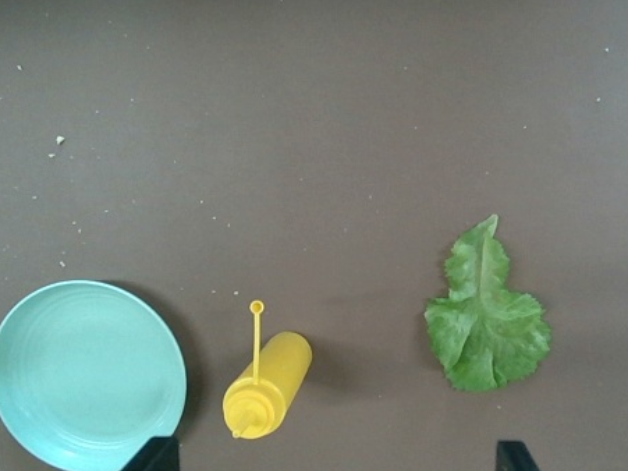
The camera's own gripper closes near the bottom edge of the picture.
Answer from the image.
distance from fingertips to the leaf @ (490, 333) in mm?
380 millimetres

Determine whether the yellow squeeze bottle @ (258, 399) is positioned to the right of the gripper in the frame.
no

Distance the end effector must still advance to come level with the yellow squeeze bottle @ (258, 399) in mm?
221 millimetres

